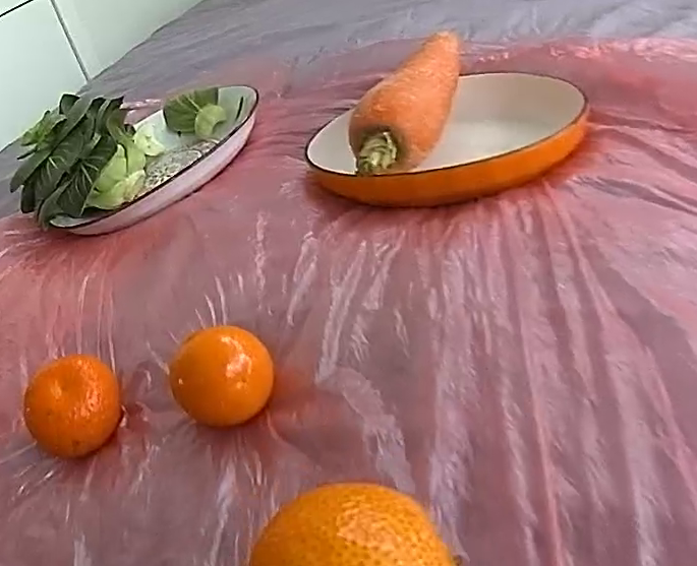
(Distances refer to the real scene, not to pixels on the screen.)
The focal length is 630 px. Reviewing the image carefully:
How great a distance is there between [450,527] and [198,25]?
0.96 metres

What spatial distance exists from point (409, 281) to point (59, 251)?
0.925 ft

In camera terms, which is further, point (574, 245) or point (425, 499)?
point (574, 245)

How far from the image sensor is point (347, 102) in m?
0.47

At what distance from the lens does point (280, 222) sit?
0.34 metres

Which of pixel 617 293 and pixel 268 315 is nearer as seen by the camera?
pixel 617 293

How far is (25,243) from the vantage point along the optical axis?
0.43 metres

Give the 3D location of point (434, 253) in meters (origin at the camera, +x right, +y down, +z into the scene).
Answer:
(0.036, -0.013, 0.264)

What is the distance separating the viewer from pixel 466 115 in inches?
15.31

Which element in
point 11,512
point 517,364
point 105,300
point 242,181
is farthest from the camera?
point 242,181

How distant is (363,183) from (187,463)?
0.564ft

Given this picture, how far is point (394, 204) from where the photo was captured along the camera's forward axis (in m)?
0.32

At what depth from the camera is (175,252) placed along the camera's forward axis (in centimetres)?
34.4

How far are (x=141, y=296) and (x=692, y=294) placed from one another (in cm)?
26.0

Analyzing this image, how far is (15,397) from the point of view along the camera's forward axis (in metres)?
0.28

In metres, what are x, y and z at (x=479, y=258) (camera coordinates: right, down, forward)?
(0.053, -0.011, 0.253)

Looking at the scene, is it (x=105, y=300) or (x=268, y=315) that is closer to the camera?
(x=268, y=315)

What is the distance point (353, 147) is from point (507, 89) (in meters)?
0.12

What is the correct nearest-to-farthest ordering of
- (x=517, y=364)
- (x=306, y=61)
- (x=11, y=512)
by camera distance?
1. (x=517, y=364)
2. (x=11, y=512)
3. (x=306, y=61)

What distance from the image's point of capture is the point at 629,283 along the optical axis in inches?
8.56

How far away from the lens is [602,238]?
0.25m

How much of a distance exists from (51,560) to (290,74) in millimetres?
438

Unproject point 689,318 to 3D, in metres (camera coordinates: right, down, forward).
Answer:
(0.117, 0.007, 0.195)
